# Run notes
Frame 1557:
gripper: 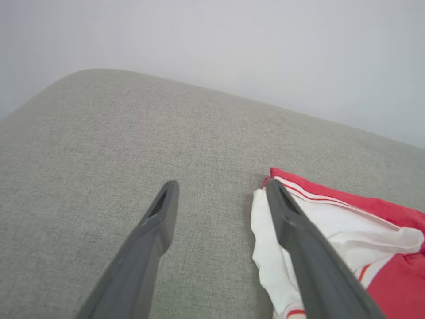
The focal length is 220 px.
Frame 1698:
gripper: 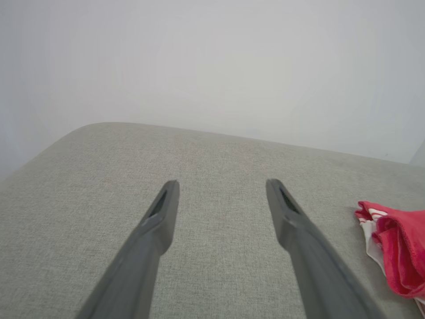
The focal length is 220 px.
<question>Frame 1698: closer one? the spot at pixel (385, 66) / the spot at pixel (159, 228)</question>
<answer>the spot at pixel (159, 228)</answer>
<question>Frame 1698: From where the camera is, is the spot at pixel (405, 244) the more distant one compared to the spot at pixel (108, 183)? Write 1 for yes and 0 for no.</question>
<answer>0</answer>
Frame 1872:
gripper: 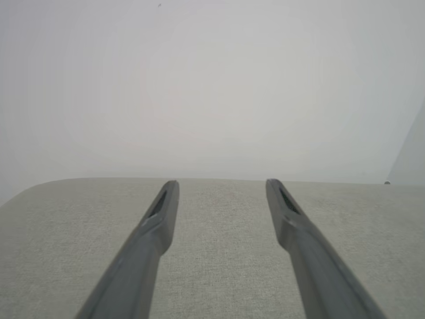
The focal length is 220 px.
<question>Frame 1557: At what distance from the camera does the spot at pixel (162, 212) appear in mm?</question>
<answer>85 mm</answer>
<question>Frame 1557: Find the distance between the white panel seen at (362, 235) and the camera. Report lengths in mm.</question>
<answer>204 mm</answer>
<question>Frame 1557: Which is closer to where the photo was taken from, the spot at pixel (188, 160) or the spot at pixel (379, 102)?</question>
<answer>the spot at pixel (188, 160)</answer>
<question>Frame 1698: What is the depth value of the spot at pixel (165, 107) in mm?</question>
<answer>667 mm</answer>
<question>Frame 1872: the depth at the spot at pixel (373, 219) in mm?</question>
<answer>365 mm</answer>
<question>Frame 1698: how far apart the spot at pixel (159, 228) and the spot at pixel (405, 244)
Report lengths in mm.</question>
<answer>269 mm</answer>
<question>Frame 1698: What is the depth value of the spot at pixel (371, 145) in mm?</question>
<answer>715 mm</answer>
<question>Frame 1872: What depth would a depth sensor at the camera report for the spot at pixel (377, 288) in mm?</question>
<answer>245 mm</answer>
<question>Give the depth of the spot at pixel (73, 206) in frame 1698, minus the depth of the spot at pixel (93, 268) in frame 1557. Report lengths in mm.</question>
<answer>100 mm</answer>
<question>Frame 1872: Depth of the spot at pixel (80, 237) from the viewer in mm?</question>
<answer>304 mm</answer>
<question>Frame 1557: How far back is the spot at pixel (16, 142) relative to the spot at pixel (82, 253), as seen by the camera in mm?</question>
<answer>78 mm</answer>
